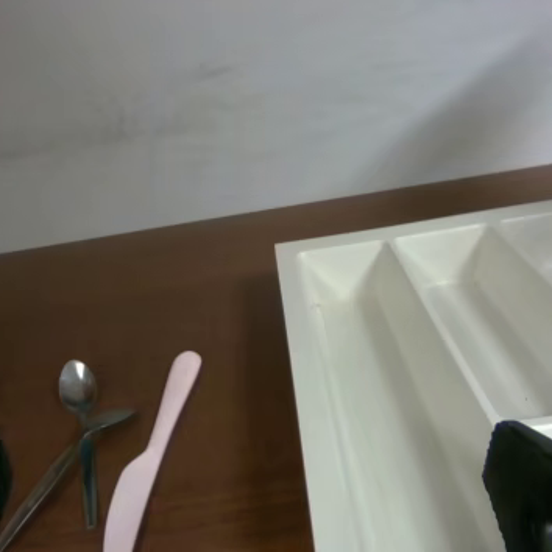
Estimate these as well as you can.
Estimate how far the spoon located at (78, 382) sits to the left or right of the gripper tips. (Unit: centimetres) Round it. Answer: left: 13 centimetres
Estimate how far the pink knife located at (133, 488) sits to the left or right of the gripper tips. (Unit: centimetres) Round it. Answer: left: 7 centimetres
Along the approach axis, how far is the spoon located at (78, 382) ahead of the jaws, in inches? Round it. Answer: 9 inches
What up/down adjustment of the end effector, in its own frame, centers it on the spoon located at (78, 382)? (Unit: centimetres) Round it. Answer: down: 16 centimetres
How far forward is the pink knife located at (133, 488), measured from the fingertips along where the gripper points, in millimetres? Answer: 143 millimetres
